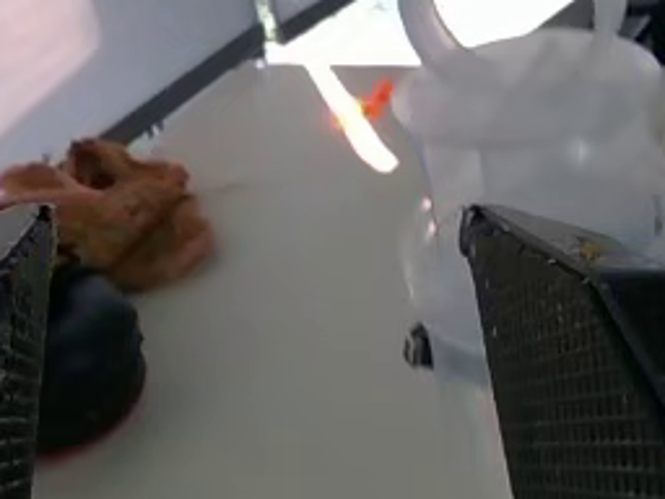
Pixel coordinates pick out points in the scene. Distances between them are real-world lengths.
What's the straight distance from the spot at pixel column 159, row 100 over to the spot at pixel column 642, row 357? Roughly is fine.
1042 mm

What's the camera's distance to the spot at pixel column 22, row 466? Roughly is fine.
82 mm

Tell me which of the spot at pixel column 63, row 466 and the spot at pixel column 533, row 471 sits nearer to the lens.
the spot at pixel column 533, row 471

please estimate depth for the spot at pixel column 481, row 211
Roughly is fine.
106 mm

